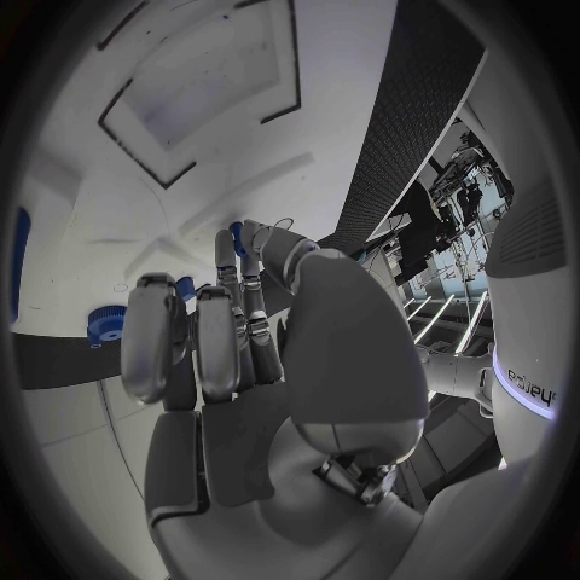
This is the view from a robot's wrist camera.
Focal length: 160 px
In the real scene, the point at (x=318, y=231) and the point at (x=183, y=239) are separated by 0.177 m, point to point.
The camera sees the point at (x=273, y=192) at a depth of 0.117 m.
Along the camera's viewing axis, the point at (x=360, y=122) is 0.088 m out.
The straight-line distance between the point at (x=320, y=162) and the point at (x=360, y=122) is 0.040 m.
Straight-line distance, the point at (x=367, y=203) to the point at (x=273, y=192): 0.186 m.
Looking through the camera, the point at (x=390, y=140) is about 0.117 m away.
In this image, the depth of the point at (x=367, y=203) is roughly 0.229 m.
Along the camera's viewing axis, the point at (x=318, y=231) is 0.228 m out.
